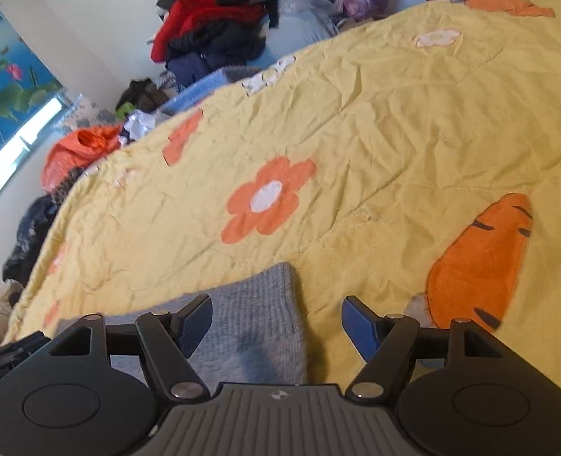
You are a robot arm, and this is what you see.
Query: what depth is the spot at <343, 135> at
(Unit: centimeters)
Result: It's 26.4 centimetres away.
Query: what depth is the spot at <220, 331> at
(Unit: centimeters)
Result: It's 18.0 centimetres away.
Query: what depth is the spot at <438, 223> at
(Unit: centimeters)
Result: It's 15.8 centimetres away.
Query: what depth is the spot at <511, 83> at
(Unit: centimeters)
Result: It's 18.3 centimetres away.
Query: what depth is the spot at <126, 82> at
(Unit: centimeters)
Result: It's 245.3 centimetres away.
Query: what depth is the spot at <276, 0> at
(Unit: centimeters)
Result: It's 140.9 centimetres away.
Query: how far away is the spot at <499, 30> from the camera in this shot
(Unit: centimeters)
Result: Roughly 23.0 centimetres.
